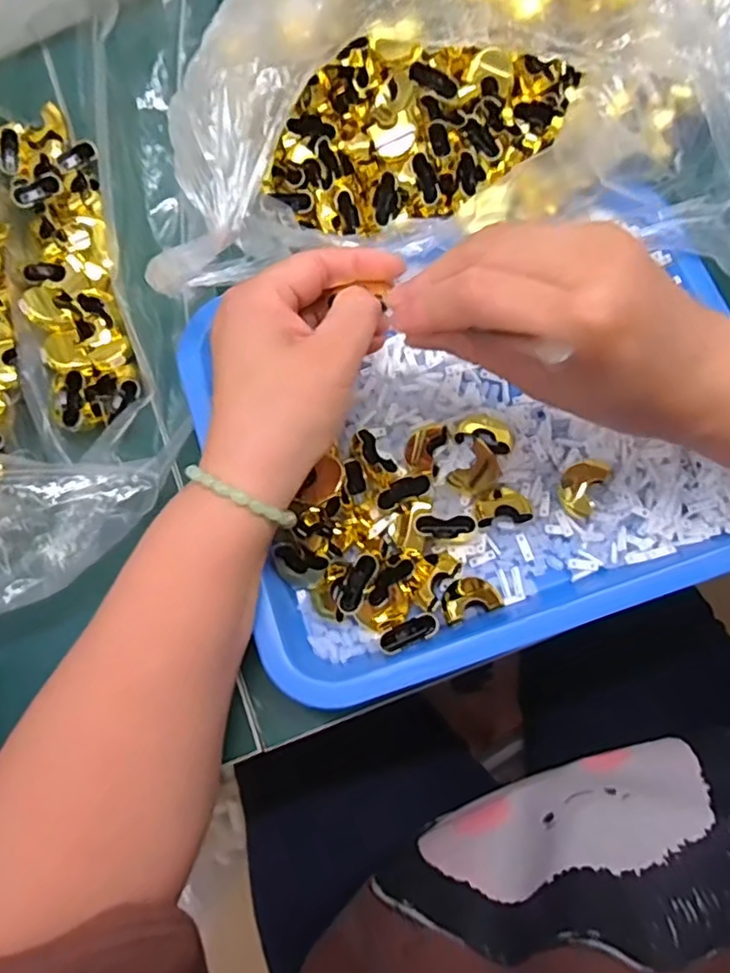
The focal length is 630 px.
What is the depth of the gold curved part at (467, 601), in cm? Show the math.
Edges: (443, 618), (501, 597)
True size ≈ 3.0 cm
Size in the image = √((501 - 443)² + (618 - 597)²) = 62 px
Distance = focal length × true size / size in the image = 630 × 3.0 / 62 = 30.5 cm
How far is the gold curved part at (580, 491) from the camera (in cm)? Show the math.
Edges: (600, 461), (571, 517)
True size ≈ 3.2 cm
Size in the image = √((600 - 571)² + (517 - 461)²) = 63 px
Distance = focal length × true size / size in the image = 630 × 3.2 / 63 = 32.0 cm
